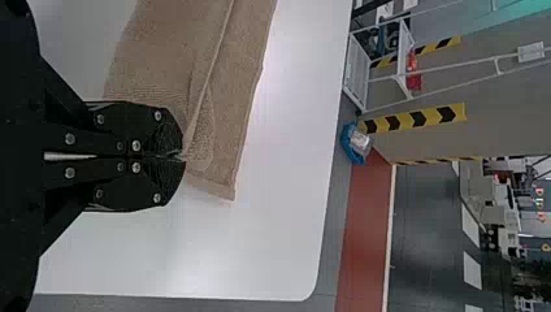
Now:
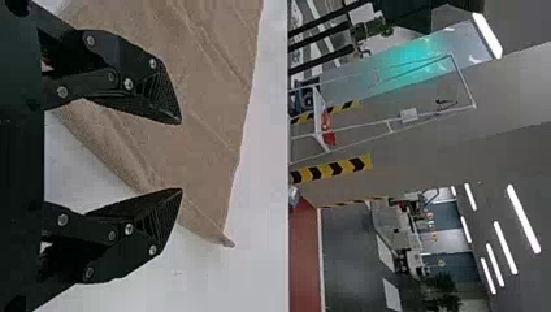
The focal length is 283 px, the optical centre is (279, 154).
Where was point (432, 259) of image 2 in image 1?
[532, 242]
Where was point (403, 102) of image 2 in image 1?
[524, 35]
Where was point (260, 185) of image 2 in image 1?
[296, 88]
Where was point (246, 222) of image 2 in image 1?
[269, 126]
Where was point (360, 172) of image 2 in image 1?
[448, 124]
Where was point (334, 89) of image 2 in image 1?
[429, 21]
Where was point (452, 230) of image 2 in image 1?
out of view
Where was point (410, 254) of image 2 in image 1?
[502, 231]
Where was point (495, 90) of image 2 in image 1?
out of view
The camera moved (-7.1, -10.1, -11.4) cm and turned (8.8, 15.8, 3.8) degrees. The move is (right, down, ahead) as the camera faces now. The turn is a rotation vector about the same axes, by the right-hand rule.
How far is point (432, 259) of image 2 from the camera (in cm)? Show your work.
Match in image 1: (532, 242)
Lens distortion: small
Corrected for the turn = (532, 242) rotated by (-8.8, -15.8, -3.8) degrees = (431, 259)
Disparity in x = 431 - 432 = -1 px, too small to triangulate
Depth by eye ≈ 1199.5 cm
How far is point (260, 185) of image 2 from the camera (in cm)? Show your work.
Match in image 1: (296, 88)
Lens distortion: small
Corrected for the turn = (296, 88) rotated by (-8.8, -15.8, -3.8) degrees = (214, 133)
Disparity in y = 133 - 185 = -52 px
Pixels from centre = 133 - 154 = -21 px
Depth = (focal length · move down - pixels from centre · move ahead) / disparity = (283 · (-10.1) - (-21) · (-11.4)) / (-52) = (-2858.3 - 239.4) / (-52) = -3097.7 / (-52) = 59.6 cm
